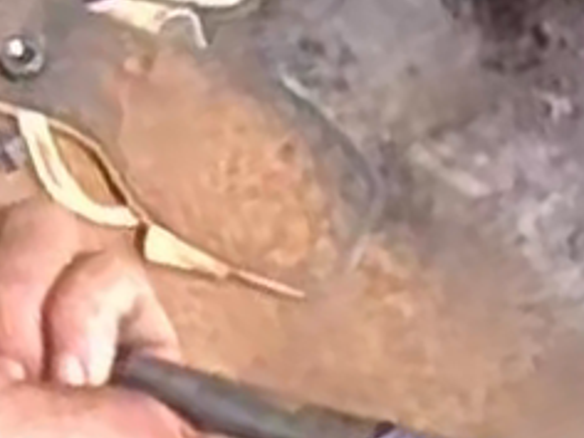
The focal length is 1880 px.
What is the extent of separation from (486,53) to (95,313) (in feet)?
1.751

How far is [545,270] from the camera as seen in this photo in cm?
82.1

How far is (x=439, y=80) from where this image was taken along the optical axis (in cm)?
87.4

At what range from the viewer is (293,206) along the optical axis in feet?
2.662

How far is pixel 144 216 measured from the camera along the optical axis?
81.2 centimetres

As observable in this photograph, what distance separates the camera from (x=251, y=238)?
2.649ft

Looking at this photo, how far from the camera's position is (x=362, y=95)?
87.0 cm

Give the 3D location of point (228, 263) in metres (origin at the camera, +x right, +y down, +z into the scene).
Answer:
(-0.027, 0.019, 0.804)

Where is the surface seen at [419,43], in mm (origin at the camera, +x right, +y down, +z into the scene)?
(59, -82, 885)

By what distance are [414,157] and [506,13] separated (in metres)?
0.089

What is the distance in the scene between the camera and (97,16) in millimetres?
865

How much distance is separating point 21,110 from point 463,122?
200 millimetres

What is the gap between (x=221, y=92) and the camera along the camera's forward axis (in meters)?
0.830

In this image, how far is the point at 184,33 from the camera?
0.853 m

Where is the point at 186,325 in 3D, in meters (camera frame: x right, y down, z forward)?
(-0.045, 0.045, 0.799)

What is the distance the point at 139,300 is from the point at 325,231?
0.435 meters
